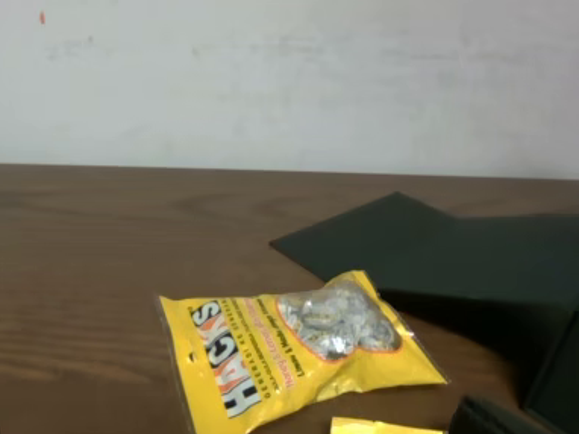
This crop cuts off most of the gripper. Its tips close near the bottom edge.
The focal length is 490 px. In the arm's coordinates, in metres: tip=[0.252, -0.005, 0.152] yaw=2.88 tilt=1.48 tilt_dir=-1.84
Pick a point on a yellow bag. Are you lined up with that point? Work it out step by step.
Yellow bag: at (273, 351)
Where the gripper would land, going straight down: below the picture
Gap right in the picture ≈ 0.039 m
Gap up in the picture ≈ 0.160 m
Picture right, in the arm's axes = (cos(yaw), sin(yaw)) = (cos(2.88), sin(2.88)) = (-0.966, 0.259)
Picture up, in the arm's axes = (-sin(yaw), cos(yaw)) = (-0.259, -0.966)
Move = gap right × picture right + gap up × picture up = 0.039 × (-0.966, 0.259) + 0.160 × (-0.259, -0.966) = (-0.079, -0.144) m
Goal = tip + move = (0.252, -0.005) + (-0.079, -0.144) = (0.173, -0.149) m
Length of the move = √((-0.079)² + (-0.144)²) = 0.164 m
Lined up (within 0.02 m)? 0.164 ≥ 0.02, so no
